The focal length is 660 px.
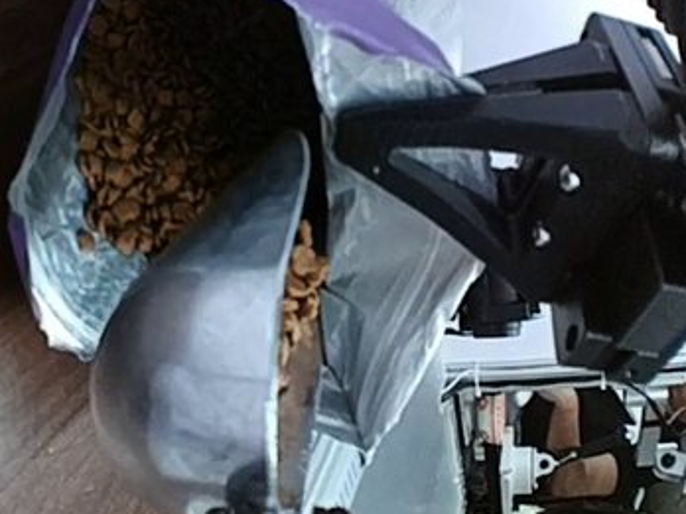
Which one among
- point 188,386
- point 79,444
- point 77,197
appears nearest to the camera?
point 188,386

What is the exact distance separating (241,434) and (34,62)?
0.181 meters

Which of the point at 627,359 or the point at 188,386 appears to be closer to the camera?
the point at 188,386

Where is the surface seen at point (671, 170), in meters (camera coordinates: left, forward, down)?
(-0.083, 0.154, -0.020)

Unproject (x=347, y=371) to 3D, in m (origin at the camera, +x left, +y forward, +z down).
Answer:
(-0.002, 0.224, 0.039)

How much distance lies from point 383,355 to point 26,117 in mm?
148

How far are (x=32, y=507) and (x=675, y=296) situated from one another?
20.5 cm

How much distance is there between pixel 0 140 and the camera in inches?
7.78

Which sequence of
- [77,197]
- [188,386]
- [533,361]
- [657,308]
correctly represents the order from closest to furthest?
[188,386], [657,308], [77,197], [533,361]

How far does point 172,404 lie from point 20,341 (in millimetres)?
134

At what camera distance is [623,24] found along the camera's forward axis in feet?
0.623

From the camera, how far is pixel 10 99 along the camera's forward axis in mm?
202

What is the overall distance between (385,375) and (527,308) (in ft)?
1.143

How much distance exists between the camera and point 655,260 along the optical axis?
15.2 cm

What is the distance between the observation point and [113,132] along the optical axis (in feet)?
0.667

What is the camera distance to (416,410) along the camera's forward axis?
2.362ft

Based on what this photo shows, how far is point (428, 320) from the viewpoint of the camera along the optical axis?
0.205 m

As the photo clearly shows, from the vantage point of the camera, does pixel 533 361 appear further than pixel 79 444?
Yes

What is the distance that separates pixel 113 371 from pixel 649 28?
0.622 feet

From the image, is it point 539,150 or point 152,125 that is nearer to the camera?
point 539,150

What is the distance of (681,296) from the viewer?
148 mm

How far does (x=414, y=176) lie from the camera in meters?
0.181

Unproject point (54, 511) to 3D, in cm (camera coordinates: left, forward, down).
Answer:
(9.9, 20.8, 9.2)
